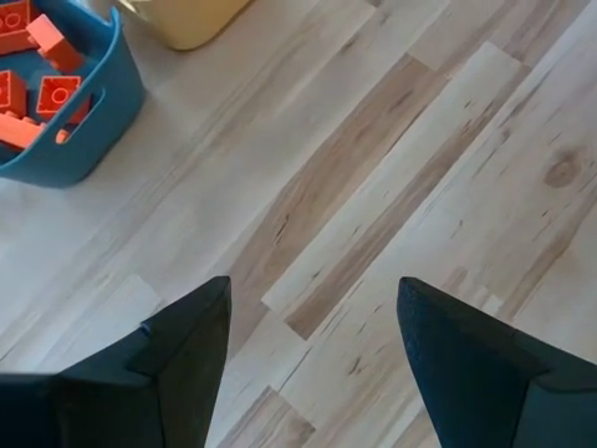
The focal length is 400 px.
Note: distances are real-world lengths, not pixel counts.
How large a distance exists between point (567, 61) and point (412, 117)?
134mm

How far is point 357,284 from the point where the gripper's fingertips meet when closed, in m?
0.191

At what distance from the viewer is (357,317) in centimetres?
29.0

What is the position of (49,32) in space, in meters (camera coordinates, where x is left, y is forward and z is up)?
(0.204, 0.320, 0.156)

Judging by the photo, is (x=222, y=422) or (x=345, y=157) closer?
(x=222, y=422)

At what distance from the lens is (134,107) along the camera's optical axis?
12.73 inches

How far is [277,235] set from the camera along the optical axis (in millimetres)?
307

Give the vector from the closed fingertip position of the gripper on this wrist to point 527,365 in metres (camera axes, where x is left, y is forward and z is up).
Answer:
(-0.030, -0.046, -0.002)

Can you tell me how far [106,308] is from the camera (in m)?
0.298

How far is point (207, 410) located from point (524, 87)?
1.135 feet

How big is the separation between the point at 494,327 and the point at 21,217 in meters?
0.357

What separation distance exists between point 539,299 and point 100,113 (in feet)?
1.114

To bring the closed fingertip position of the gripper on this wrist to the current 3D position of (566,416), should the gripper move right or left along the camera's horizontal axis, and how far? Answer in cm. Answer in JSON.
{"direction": "right", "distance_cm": 2.9}

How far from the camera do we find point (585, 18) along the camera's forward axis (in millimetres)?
337

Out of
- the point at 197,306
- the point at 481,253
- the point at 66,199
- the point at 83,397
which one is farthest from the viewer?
the point at 66,199

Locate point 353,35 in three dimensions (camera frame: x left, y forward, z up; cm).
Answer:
(-4.6, 34.2, 15.9)

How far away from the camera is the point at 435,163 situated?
31.5 centimetres

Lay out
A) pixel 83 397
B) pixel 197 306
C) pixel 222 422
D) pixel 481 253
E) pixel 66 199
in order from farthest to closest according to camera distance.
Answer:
pixel 66 199, pixel 481 253, pixel 222 422, pixel 197 306, pixel 83 397

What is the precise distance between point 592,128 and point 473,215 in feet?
0.386

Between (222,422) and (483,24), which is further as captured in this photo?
(483,24)

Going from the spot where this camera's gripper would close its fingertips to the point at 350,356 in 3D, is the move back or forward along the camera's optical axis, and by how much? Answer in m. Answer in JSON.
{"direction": "forward", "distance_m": 0.175}

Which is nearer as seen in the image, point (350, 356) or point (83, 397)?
point (83, 397)

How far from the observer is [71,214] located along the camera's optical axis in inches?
12.46

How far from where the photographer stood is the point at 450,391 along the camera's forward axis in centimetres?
8.1

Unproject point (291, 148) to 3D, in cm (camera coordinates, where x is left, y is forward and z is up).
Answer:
(0.6, 32.2, 6.0)

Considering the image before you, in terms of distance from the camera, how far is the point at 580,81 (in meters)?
0.325

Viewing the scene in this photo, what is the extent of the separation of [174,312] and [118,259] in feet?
0.834
